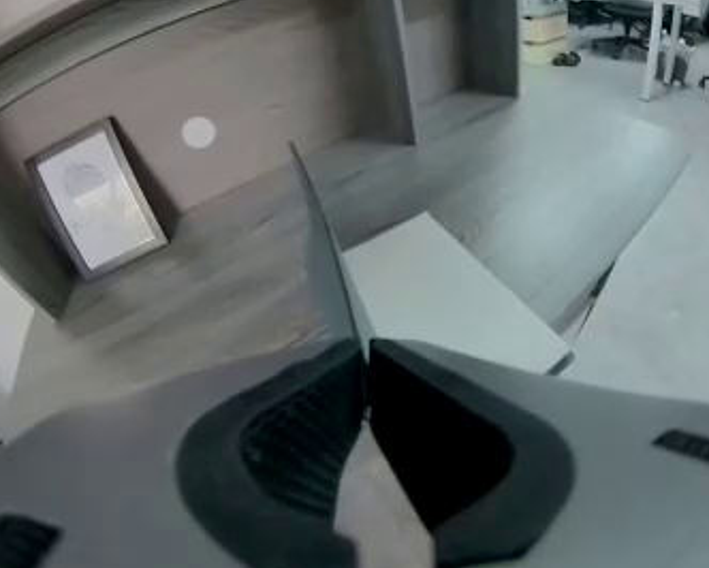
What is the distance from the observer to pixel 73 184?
1.192 ft

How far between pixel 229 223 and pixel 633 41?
4072 millimetres

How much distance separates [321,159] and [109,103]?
33.9cm

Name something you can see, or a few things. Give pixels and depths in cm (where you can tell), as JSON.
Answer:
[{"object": "plain white page", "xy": [447, 295], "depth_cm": 29.4}, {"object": "thin grey cover", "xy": [323, 248]}]

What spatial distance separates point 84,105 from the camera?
0.321 m

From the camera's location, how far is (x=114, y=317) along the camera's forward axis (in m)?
0.377

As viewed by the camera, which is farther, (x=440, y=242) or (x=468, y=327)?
(x=440, y=242)

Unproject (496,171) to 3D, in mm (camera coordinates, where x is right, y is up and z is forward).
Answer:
(193, 143, 389)

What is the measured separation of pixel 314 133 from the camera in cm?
51.1

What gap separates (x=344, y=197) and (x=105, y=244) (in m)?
0.366

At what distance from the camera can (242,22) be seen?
338 mm

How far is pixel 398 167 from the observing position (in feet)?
1.457

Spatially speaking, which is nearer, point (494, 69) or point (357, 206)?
point (357, 206)

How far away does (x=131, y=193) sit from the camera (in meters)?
0.399

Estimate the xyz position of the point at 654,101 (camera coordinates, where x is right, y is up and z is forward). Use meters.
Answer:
(2.183, 1.131, 1.513)

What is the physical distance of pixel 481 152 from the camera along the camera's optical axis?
16.63 inches

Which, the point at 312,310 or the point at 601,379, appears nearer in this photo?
the point at 312,310

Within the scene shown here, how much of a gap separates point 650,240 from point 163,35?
162.8cm
